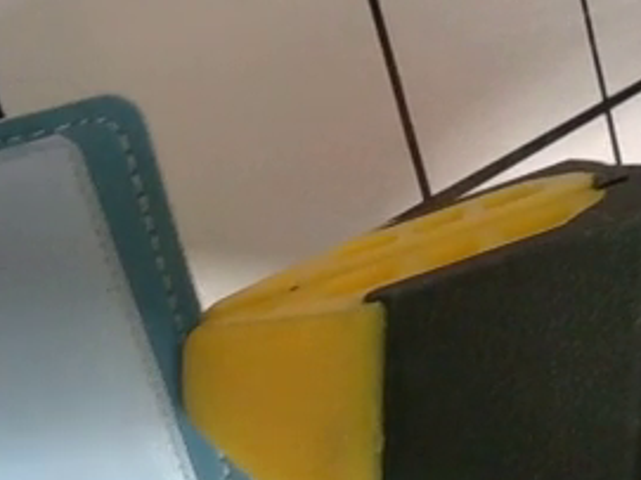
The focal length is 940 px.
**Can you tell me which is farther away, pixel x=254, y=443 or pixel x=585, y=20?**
pixel x=585, y=20

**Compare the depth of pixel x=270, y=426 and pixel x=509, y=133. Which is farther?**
Pixel x=509, y=133 is deeper.

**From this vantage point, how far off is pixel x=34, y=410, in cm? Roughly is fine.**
Roughly 14 cm from the viewpoint.

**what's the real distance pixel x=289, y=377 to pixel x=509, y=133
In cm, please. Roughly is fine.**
16 cm or so.

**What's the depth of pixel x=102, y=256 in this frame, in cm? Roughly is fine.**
Close to 13 cm.

